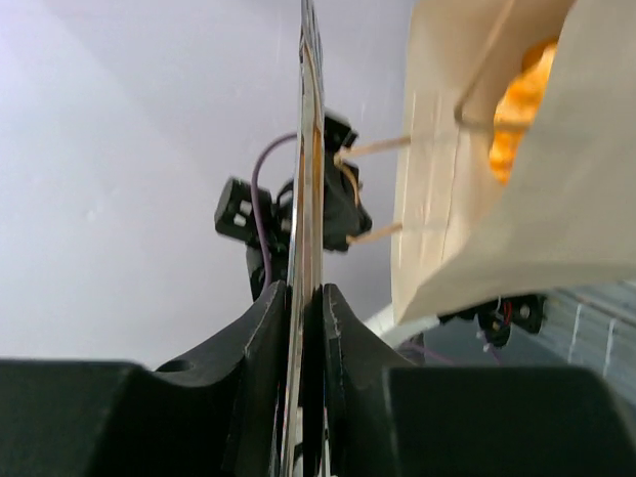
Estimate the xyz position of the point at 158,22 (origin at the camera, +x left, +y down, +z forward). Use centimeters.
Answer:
(29.9, -40.5, 74.9)

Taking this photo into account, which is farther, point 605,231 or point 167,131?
point 167,131

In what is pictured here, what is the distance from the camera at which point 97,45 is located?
2.396ft

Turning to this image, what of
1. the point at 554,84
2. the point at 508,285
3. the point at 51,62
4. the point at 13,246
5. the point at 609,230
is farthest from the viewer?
the point at 13,246

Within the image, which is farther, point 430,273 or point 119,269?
point 119,269

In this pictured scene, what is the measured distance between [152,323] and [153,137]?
397 millimetres

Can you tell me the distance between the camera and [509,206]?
0.26 meters

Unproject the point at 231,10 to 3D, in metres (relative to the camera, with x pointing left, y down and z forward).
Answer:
(0.167, -0.444, 0.780)

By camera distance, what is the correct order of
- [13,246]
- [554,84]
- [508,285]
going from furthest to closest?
[13,246]
[508,285]
[554,84]

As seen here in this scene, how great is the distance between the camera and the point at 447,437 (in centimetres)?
3.0

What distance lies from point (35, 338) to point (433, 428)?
1011mm

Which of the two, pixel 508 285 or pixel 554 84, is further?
pixel 508 285

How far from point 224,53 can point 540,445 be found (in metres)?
0.88

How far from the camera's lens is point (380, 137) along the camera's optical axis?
2.995ft

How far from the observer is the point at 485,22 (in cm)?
28.1

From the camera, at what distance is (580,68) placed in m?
0.21

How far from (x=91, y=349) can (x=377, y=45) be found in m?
0.90

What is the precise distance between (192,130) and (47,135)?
258 mm

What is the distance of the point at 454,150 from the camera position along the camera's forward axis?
309mm

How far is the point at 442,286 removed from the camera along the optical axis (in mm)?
327

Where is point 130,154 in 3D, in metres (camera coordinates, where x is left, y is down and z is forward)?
(0.368, -0.166, 0.787)

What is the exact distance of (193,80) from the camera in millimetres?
787

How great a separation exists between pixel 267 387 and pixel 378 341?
3.2 centimetres
